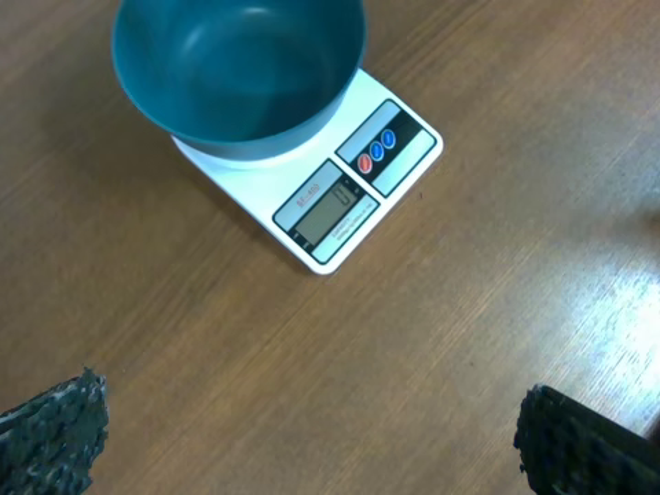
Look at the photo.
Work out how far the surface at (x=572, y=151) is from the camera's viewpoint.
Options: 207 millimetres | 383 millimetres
383 millimetres
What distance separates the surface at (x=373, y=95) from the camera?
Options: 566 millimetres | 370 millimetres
370 millimetres
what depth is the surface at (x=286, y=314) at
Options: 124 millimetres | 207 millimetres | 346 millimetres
346 millimetres
